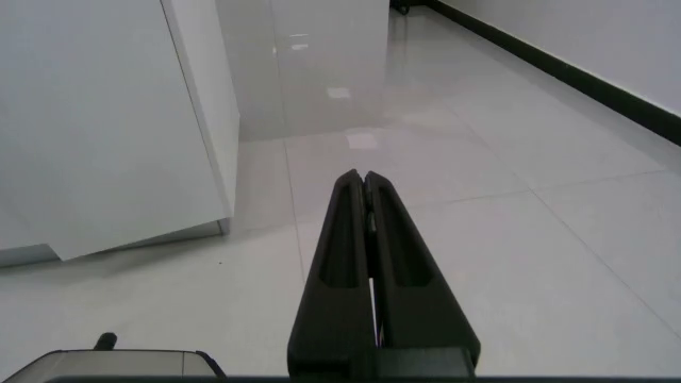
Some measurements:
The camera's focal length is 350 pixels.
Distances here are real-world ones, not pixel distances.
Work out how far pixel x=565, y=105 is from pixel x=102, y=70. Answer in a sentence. I'd say 1600 millimeters.
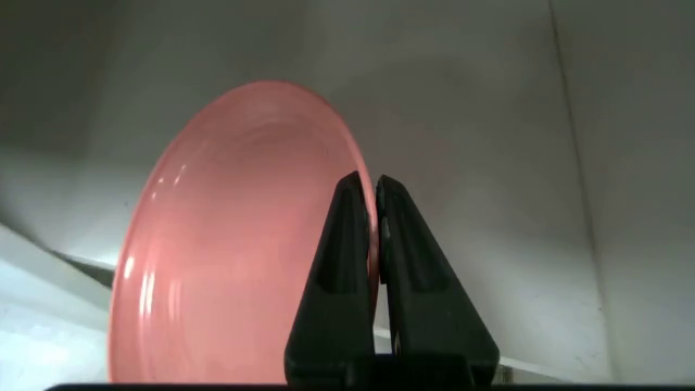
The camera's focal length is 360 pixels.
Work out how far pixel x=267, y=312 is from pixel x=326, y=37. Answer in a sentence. I'd say 287 millimeters.
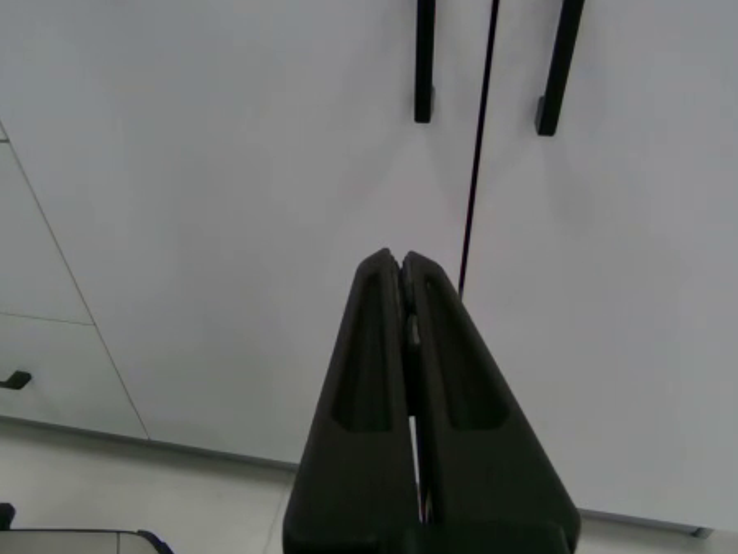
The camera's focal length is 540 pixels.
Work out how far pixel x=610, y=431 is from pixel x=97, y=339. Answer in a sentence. I'd say 542 millimeters.
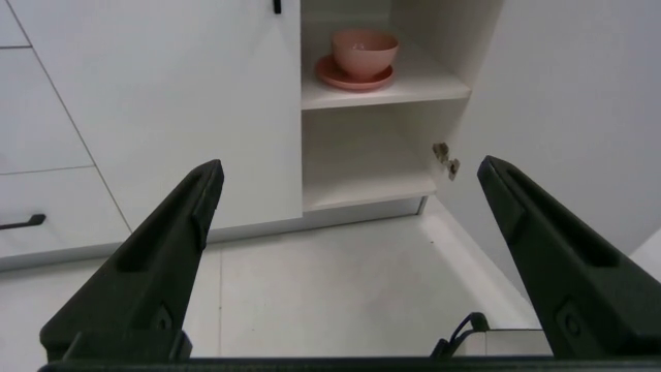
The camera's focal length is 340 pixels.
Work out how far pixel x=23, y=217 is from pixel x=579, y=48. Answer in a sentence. I'd say 1019 millimeters.
